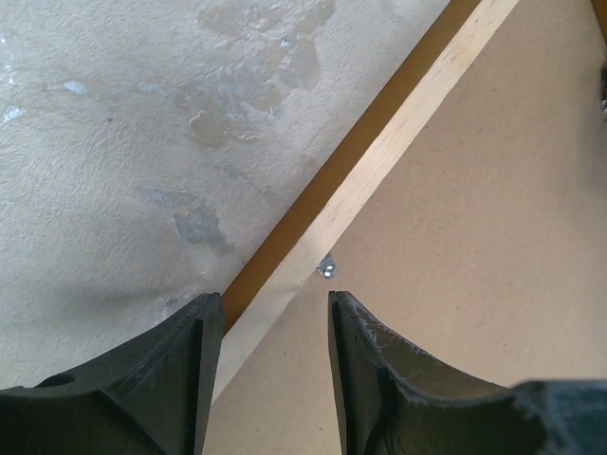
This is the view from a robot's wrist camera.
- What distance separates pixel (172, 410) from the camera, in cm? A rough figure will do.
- 9 cm.
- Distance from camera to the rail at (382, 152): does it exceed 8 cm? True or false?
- True.
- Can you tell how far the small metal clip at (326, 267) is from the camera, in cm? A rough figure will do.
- 18 cm.
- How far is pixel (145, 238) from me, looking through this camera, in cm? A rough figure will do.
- 14 cm.
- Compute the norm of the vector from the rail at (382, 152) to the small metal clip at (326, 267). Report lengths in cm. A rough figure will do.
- 5 cm.
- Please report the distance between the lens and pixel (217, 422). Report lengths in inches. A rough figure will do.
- 7 in.
